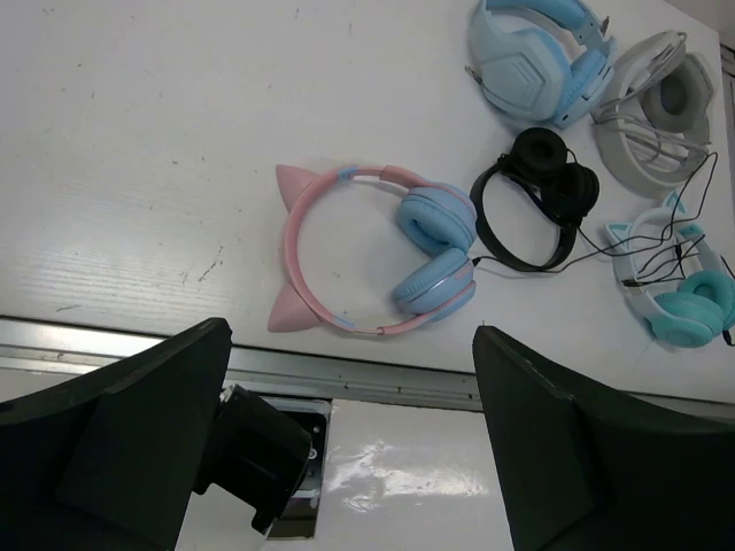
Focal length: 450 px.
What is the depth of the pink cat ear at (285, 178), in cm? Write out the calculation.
Real span ≈ 3.3 cm
Endpoints: (276, 172), (301, 191)
Span in pixels = √((301 − 276)² + (191 − 172)²) = 31 px
Depth = focal length × real span / span in pixels = 450 × 3.3 / 31 = 47.9 cm
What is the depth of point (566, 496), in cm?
8.1
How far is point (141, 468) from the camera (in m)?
0.09
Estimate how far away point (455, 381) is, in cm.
50.8
